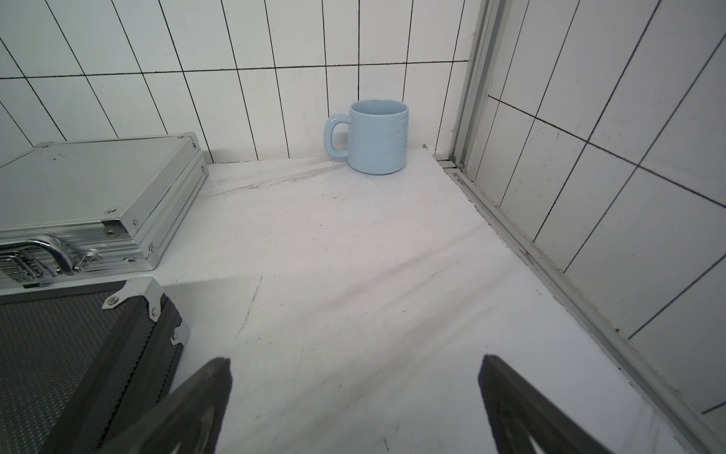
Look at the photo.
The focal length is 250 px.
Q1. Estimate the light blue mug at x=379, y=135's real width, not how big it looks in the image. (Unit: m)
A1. 0.130 m.

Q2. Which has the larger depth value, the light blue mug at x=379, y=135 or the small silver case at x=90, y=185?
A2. The light blue mug.

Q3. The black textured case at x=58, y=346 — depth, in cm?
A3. 13.6 cm.

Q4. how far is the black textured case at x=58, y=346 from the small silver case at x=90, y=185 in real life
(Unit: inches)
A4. 8.0 in.

